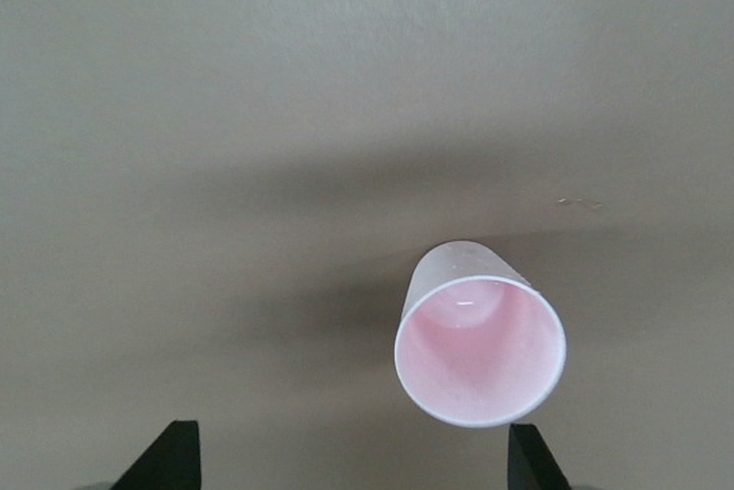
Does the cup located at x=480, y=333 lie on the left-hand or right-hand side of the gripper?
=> right
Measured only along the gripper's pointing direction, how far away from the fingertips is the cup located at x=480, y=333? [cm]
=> 14.4 cm
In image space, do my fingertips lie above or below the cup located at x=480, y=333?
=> below
